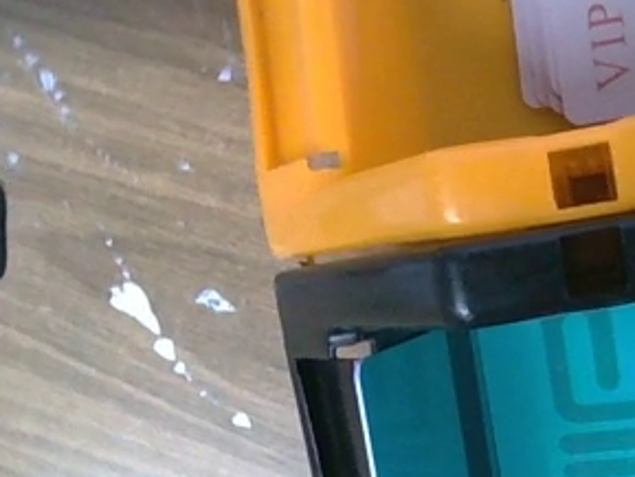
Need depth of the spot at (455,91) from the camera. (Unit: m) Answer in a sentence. The camera sees the spot at (455,91) at a depth of 0.163 m.
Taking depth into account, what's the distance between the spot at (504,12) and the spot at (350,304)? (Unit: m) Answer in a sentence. The actual distance between the spot at (504,12) and the spot at (350,304) is close to 0.076 m.
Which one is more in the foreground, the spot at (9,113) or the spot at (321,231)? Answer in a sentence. In the comparison between the spot at (9,113) and the spot at (321,231), the closer to the camera is the spot at (321,231).
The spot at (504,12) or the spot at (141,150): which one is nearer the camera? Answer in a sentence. From the camera's viewpoint, the closer of the spot at (504,12) and the spot at (141,150) is the spot at (504,12).
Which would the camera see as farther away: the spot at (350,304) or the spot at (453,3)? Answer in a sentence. In this photo, of the spot at (350,304) and the spot at (453,3), the more distant one is the spot at (453,3).
